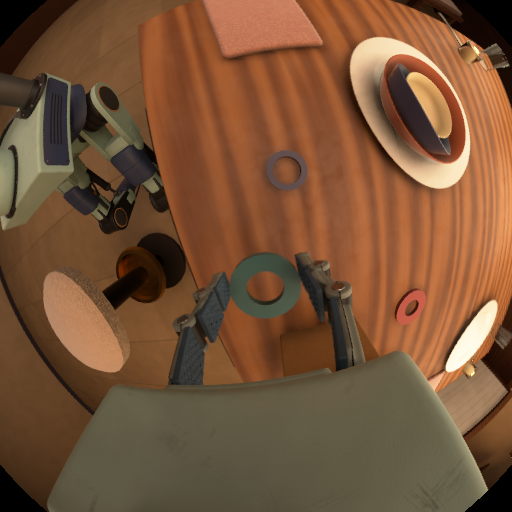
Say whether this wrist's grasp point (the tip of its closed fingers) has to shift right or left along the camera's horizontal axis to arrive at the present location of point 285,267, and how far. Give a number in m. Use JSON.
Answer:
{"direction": "right", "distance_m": 0.021}

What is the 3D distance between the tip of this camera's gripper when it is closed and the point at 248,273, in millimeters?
18

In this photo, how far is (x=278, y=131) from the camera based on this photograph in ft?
0.717

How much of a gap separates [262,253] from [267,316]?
0.214 feet

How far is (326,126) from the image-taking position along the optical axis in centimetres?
21.2

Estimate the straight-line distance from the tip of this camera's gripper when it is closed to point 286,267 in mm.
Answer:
27

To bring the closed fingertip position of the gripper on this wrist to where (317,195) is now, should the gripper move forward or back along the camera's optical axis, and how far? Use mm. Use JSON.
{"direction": "forward", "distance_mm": 74}

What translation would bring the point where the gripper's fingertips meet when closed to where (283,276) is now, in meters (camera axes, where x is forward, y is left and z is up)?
(0.011, -0.020, 0.005)

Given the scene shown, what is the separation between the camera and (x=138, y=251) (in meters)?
0.839

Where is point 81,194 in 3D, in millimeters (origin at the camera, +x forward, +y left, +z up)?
(444, 562, 198)

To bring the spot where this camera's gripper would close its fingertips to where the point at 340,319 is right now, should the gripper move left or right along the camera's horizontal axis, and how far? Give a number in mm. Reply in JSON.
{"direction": "right", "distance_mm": 32}

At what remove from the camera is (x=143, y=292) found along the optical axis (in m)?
0.954

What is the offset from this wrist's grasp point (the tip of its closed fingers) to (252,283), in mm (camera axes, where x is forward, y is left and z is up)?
(115, 10, -16)

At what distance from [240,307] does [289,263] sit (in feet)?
0.213

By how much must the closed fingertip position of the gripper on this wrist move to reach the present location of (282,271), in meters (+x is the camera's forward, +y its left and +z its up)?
(0.009, -0.019, 0.010)

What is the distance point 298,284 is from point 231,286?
0.063 metres

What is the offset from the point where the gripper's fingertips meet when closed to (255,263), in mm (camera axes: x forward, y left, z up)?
(8, 6, 17)

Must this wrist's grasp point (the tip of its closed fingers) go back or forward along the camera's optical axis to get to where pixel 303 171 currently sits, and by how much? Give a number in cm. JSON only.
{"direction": "forward", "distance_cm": 5.8}

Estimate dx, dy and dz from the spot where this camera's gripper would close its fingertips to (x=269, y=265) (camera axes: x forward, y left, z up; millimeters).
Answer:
(8, -7, 15)

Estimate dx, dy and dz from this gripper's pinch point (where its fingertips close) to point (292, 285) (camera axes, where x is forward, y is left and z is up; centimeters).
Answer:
(1.3, -2.9, -0.4)
